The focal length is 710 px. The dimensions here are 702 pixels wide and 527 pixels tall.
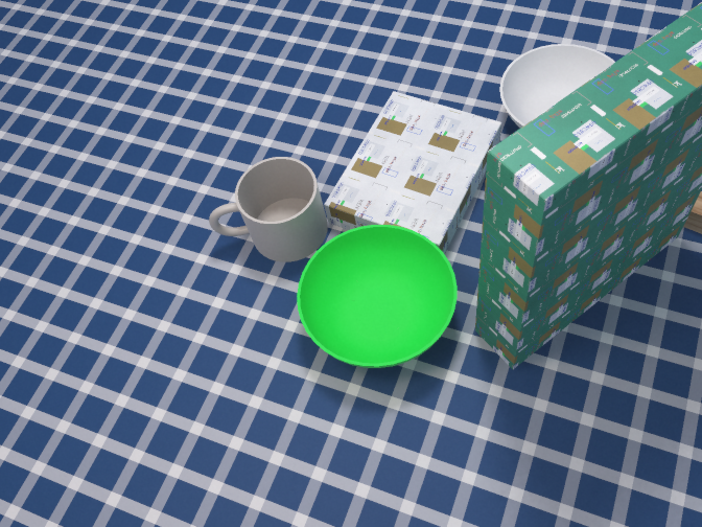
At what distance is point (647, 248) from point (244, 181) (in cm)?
41.8

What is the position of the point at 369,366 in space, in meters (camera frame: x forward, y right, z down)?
(0.662, 0.017, 0.096)

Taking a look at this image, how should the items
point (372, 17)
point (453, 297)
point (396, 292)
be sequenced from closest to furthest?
1. point (453, 297)
2. point (396, 292)
3. point (372, 17)

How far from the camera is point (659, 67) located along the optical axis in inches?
19.62

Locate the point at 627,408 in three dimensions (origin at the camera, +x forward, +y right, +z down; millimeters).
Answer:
(663, 259, 135)

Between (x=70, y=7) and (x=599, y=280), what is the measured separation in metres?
0.854

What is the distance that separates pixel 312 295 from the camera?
73.1 cm

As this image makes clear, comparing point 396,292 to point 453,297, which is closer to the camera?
point 453,297

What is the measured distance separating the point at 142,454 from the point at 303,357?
18.1cm

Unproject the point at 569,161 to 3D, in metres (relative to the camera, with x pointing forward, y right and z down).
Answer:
(0.466, 0.144, -0.067)

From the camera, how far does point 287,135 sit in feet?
2.903

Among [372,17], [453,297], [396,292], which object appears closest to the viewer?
[453,297]

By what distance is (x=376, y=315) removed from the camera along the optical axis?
0.739 meters

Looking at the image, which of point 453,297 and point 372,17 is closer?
point 453,297

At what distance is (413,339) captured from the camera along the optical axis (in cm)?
71.6

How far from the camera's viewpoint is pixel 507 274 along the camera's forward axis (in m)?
0.572

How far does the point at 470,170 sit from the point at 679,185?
0.740 ft

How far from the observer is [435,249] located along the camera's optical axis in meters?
0.717

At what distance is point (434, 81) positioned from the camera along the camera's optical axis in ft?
2.962

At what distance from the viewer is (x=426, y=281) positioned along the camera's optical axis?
2.421 ft

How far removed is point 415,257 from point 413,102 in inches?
8.10

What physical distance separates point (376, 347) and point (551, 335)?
0.172 m
